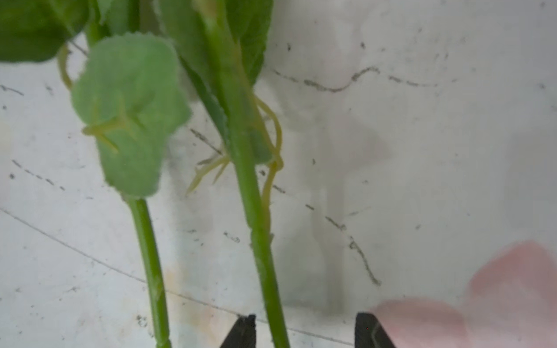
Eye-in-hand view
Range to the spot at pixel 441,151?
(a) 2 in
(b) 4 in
(b)
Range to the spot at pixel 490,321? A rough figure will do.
4 in
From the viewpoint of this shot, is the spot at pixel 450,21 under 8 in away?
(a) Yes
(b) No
(a)
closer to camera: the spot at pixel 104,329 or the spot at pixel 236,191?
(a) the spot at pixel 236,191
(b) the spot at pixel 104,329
(a)
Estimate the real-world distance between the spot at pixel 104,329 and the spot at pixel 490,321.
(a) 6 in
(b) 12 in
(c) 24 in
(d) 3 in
(a)
